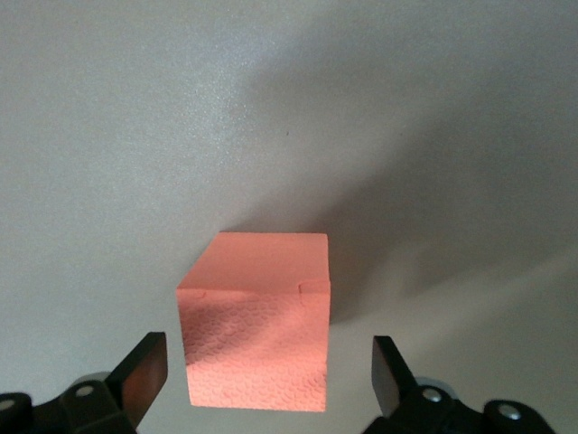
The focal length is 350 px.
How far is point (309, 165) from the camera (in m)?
0.176
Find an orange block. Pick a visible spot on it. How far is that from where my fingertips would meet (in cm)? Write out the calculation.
Where the fingertips would meet: pixel (269, 353), depth ≈ 16.4 cm
Orange block: pixel (254, 296), depth ≈ 13.4 cm
Forward = object depth - fingertip depth = 13.4 - 16.4 = -3.0 cm
Right of the fingertips ≈ -0.4 cm
Down from the fingertips ≈ -3.4 cm
Total distance = √(forward² + right² + down²) = √((-3.0)² + (-0.4)² + (-3.4)²) = 4.6 cm
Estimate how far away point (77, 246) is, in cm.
19.9
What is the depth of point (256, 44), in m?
0.159
